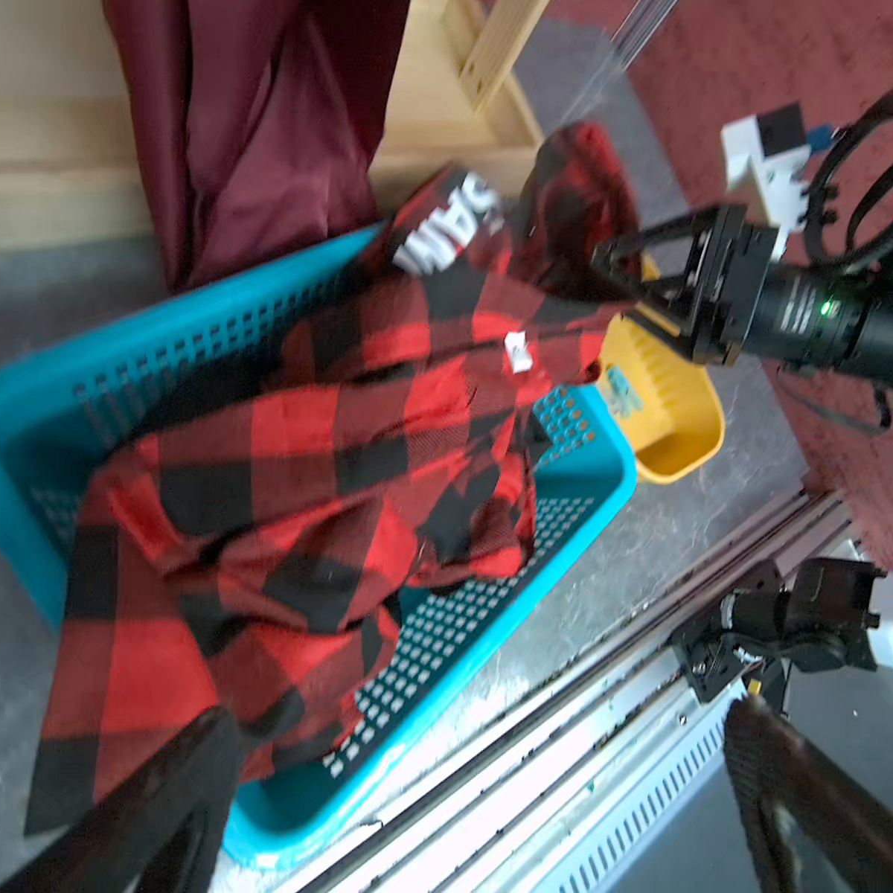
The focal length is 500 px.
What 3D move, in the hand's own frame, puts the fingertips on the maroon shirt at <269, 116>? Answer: Left by 0.122 metres, then up by 0.115 metres, then forward by 0.271 metres
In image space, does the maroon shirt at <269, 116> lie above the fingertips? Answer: Yes
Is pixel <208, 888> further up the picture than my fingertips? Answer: No
